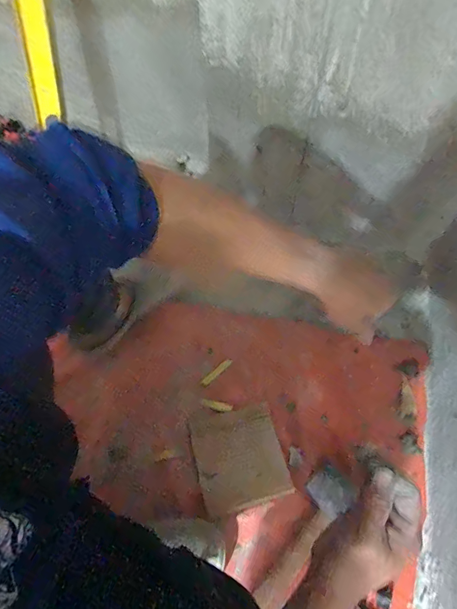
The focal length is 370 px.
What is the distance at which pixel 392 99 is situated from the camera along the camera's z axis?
0.540m

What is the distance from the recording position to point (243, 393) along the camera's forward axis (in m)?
0.680

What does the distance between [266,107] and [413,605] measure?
78.8 cm

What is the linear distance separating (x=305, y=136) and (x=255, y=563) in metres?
0.677

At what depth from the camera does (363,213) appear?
2.421 feet

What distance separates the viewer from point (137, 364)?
26.78 inches

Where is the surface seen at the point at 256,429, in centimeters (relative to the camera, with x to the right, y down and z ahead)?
(5.0, 22.1, 65.2)

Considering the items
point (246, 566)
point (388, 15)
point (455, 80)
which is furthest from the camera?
point (246, 566)

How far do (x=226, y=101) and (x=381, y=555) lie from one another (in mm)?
632

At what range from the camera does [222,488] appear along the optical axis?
609mm

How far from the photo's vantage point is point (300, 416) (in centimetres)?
65.6

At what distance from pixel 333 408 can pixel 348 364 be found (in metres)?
0.123

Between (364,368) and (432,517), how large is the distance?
260 mm

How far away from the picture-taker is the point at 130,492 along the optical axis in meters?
0.598

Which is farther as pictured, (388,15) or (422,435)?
(422,435)

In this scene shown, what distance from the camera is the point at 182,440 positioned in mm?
640

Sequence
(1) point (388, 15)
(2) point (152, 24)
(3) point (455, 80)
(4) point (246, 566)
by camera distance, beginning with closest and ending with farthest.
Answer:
(1) point (388, 15) → (3) point (455, 80) → (4) point (246, 566) → (2) point (152, 24)

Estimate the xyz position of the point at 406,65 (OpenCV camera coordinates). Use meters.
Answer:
(0.240, -0.322, 0.497)

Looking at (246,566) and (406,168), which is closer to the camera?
(246,566)

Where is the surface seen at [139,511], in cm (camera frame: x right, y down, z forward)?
(-14.0, 32.4, 58.0)

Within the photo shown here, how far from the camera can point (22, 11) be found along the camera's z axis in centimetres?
58.9

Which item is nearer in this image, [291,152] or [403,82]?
[403,82]

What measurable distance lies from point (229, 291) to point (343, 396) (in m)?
0.306
